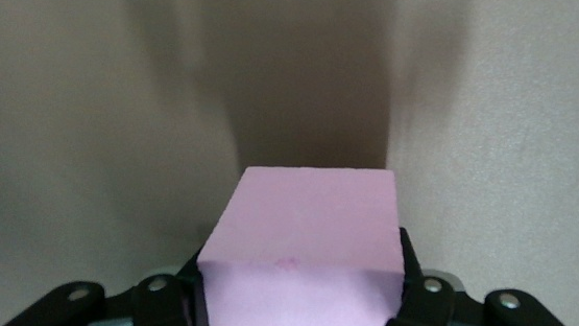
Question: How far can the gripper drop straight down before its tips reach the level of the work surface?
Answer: The fingertips are 36 millimeters off the work surface.

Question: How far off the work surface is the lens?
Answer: The camera is 164 millimeters above the work surface.

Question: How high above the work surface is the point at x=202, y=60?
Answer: The point at x=202, y=60 is 0 millimeters above the work surface.

